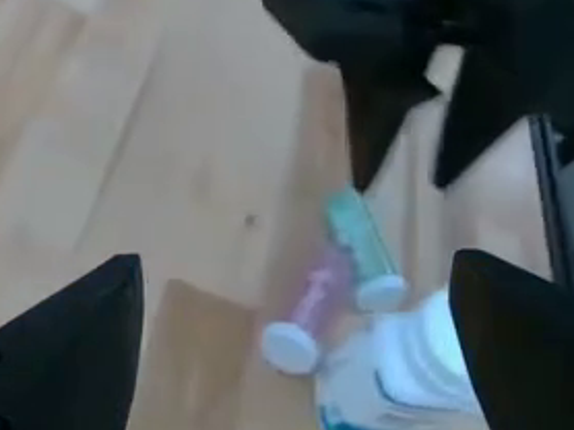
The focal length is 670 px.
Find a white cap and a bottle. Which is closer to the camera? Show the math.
White cap: at (292, 352), depth ≈ 30.2 cm
Bottle: at (391, 379), depth ≈ 25.5 cm
Depths: 25.5 < 30.2
Closer to the camera: bottle
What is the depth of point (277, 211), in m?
0.359
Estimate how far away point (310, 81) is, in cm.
43.1
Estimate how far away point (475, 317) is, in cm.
9.6
